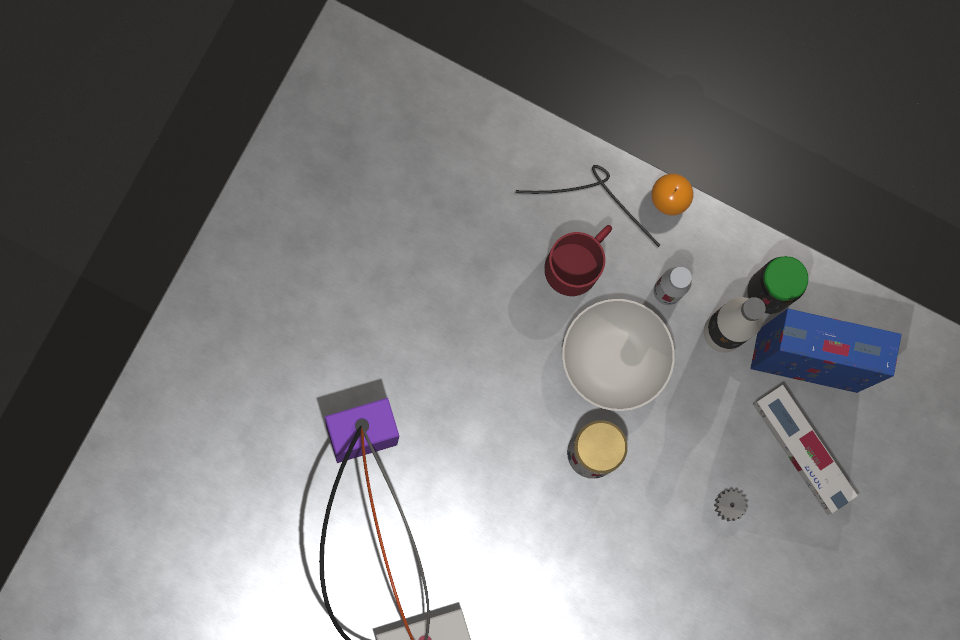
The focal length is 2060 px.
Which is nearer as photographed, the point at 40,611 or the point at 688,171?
the point at 40,611

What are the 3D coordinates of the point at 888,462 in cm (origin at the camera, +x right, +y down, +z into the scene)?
(59.1, 20.6, 298.8)

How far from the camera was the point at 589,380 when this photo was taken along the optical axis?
9.742 ft

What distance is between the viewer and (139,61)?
3.790 m

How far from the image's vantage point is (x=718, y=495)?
2960 millimetres

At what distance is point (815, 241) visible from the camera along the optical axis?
3.818m

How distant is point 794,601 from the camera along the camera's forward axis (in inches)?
116.18

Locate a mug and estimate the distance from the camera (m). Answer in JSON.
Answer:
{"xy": [576, 262], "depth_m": 2.999}

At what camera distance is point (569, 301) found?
299.4 cm

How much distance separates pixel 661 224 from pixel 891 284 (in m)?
0.941

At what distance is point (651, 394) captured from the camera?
9.666 feet

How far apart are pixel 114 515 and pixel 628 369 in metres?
0.761

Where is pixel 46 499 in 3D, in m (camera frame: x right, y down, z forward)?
(-0.770, 0.319, 3.666)

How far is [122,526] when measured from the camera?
2909 mm

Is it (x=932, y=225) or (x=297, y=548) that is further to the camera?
(x=932, y=225)

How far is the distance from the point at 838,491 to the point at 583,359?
40.9 cm

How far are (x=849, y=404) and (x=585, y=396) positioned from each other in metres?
0.392
